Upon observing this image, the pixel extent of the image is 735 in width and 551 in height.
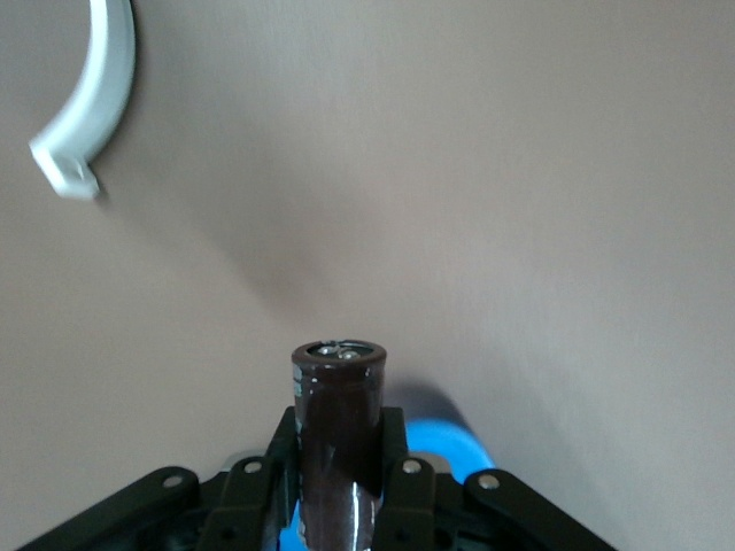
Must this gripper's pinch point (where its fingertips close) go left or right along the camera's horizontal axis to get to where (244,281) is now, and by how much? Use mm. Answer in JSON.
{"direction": "left", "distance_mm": 64}

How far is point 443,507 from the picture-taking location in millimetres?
108

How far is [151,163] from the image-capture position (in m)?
0.247

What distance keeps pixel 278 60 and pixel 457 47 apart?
9.4 centimetres

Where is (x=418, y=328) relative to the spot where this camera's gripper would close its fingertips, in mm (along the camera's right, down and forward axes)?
(38, -34, 98)

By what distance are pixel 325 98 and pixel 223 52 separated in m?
0.059

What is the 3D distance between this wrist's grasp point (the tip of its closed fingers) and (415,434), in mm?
86

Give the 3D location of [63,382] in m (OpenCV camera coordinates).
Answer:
(-0.193, 0.064, 0.277)

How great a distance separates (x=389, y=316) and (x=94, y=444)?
20.9cm

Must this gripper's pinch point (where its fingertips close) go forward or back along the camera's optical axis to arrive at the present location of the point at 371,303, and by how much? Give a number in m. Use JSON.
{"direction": "forward", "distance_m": 0.095}

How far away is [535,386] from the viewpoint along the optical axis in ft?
0.878

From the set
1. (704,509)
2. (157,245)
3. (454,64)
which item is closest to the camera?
(454,64)

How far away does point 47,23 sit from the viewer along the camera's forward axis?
0.234 metres

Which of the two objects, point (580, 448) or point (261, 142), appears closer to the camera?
point (261, 142)

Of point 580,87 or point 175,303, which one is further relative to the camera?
point 175,303

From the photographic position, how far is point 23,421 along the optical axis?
0.928 feet

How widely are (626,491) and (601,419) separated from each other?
55mm

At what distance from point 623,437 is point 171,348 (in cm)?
28.3

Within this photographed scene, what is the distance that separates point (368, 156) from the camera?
0.796 ft

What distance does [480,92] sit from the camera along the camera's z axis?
234 mm

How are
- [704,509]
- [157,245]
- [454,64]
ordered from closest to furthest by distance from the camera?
[454,64], [157,245], [704,509]

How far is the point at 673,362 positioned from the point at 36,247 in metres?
0.382

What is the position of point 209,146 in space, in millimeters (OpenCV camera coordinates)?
(-89, -74, 244)

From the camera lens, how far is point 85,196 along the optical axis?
0.825ft

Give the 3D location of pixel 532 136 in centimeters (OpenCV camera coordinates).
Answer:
(8.6, -7.7, 23.8)

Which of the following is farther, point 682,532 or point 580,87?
point 682,532

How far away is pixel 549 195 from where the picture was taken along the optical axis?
0.244 m
